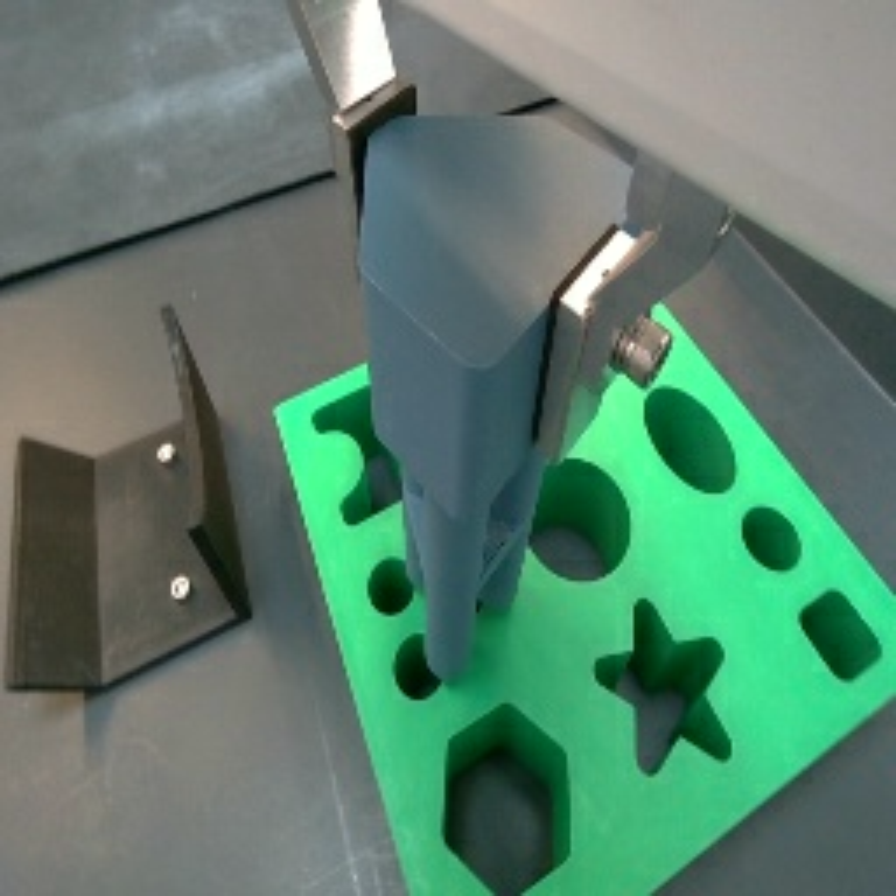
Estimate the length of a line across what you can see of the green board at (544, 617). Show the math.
Physical span ~ 23.8 cm
Opposite edges: (347, 673), (842, 535)
Span in the image = sqrt((842 - 347)**2 + (673 - 535)**2) = 514 px
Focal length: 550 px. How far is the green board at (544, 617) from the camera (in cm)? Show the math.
Distance from the camera = focal length * physical span / span in the image = 550 * 23.8 / 514 = 25.5 cm
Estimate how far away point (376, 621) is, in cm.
24.7
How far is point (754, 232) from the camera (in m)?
0.435
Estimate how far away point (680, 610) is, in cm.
24.5
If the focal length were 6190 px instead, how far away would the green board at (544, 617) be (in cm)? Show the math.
Distance from the camera = focal length * physical span / span in the image = 6190 * 23.8 / 514 = 286.6 cm
